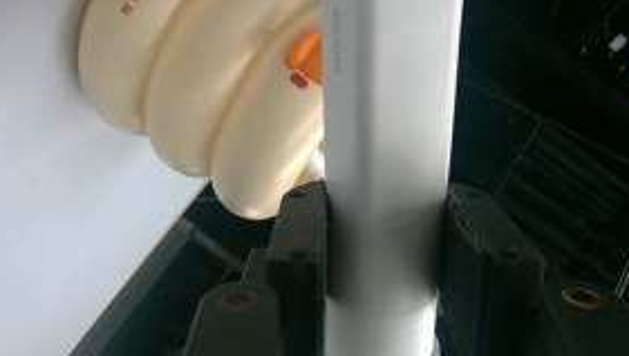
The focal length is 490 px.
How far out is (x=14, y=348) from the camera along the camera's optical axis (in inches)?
12.01

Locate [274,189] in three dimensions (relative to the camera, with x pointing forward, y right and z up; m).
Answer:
(0.180, -0.015, -0.004)

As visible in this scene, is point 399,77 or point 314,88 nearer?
point 399,77

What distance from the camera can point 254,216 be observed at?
0.20 meters

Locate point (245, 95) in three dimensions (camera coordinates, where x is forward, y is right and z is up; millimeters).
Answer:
(169, -24, 28)

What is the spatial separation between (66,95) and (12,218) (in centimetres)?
6.5

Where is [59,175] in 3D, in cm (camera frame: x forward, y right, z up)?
(23.5, -12.1, 0.1)

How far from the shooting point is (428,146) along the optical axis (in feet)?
0.26

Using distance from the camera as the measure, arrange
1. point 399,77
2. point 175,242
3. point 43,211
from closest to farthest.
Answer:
1. point 399,77
2. point 43,211
3. point 175,242

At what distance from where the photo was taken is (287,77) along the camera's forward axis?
0.536 ft

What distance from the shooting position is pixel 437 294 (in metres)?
0.10

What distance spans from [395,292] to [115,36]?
0.14 metres

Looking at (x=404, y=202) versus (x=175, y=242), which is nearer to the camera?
(x=404, y=202)

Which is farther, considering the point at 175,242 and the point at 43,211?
the point at 175,242

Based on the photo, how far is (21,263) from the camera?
25.1 cm

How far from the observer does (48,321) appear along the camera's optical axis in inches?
12.86

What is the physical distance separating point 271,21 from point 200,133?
4.7 cm

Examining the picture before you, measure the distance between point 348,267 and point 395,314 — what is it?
13mm

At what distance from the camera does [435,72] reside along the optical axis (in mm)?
77

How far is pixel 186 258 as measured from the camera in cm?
178.6

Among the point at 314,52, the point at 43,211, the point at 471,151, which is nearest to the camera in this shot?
the point at 314,52

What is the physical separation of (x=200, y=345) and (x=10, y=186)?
0.605 ft
